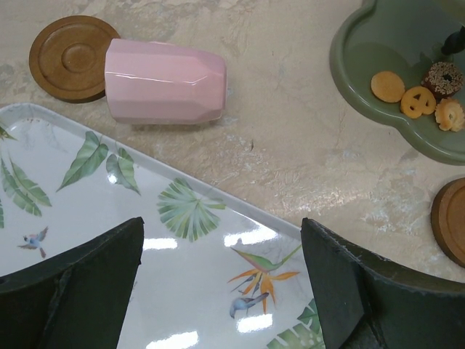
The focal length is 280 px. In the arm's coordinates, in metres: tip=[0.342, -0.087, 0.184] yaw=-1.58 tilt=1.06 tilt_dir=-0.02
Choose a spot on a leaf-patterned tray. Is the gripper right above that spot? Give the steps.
Leaf-patterned tray: at (221, 283)
Where the gripper would land: (223, 232)
Gap right in the image ≈ -0.001 m
Gap up in the image ≈ -0.052 m
Image right, in the arm's axes = (cos(yaw), sin(yaw)) = (cos(-1.58), sin(-1.58)) = (-0.009, -1.000)
Image up, in the arm's axes = (-sin(yaw), cos(yaw)) = (1.000, -0.009)
Move = gap right × image right + gap up × image up = -0.001 × (-0.009, -1.000) + (-0.052) × (1.000, -0.009) = (-0.052, 0.001) m
Target = tip + move = (0.342, -0.087) + (-0.052, 0.001) = (0.290, -0.086) m
Distance to move = √((-0.052)² + 0.001²) = 0.052 m
Lined up (within 0.02 m)? 0.052 ≥ 0.02, so no
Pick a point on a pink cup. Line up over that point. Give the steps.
Pink cup: at (158, 83)
Where the gripper would land: (223, 232)
Gap right in the image ≈ -0.061 m
Gap up in the image ≈ 0.132 m
Image right, in the arm's axes = (cos(yaw), sin(yaw)) = (cos(-1.58), sin(-1.58)) = (-0.009, -1.000)
Image up, in the arm's axes = (-sin(yaw), cos(yaw)) = (1.000, -0.009)
Move = gap right × image right + gap up × image up = -0.061 × (-0.009, -1.000) + 0.132 × (1.000, -0.009) = (0.133, 0.060) m
Target = tip + move = (0.342, -0.087) + (0.133, 0.060) = (0.475, -0.027) m
Distance to move = √(0.133² + 0.060²) = 0.146 m
Lined up before moving (within 0.02 m)? 0.146 ≥ 0.02, so no
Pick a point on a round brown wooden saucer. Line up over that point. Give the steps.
Round brown wooden saucer: at (67, 54)
Where the gripper would land: (223, 232)
Gap right in the image ≈ -0.189 m
Gap up in the image ≈ 0.205 m
Image right, in the arm's axes = (cos(yaw), sin(yaw)) = (cos(-1.58), sin(-1.58)) = (-0.009, -1.000)
Image up, in the arm's axes = (-sin(yaw), cos(yaw)) = (1.000, -0.009)
Move = gap right × image right + gap up × image up = -0.189 × (-0.009, -1.000) + 0.205 × (1.000, -0.009) = (0.207, 0.187) m
Target = tip + move = (0.342, -0.087) + (0.207, 0.187) = (0.549, 0.100) m
Distance to move = √(0.207² + 0.187²) = 0.279 m
Lined up before moving (within 0.02 m)? 0.279 ≥ 0.02, so no
